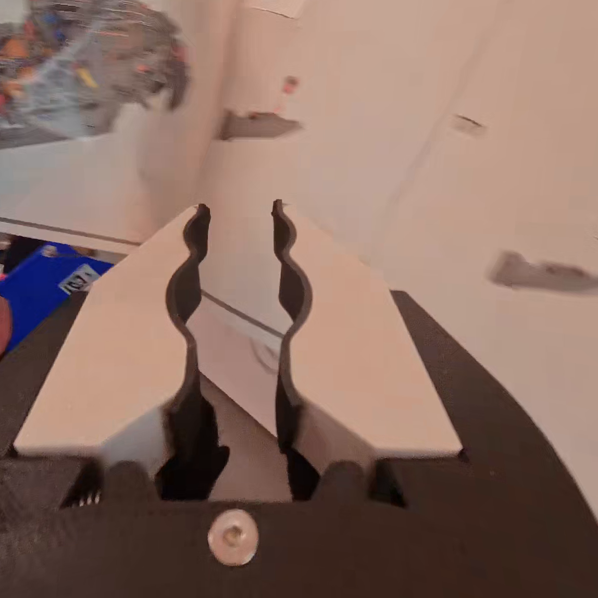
### I need the actual distance from the point at column 231, row 279 to the point at column 560, row 213, not the on-screen one.
13.9 centimeters or so.

### What distance separates the point at column 231, row 279 from the camera?
Roughly 19.6 centimeters.

### How far back from the lens is the point at column 560, row 213?
18.2 centimeters.

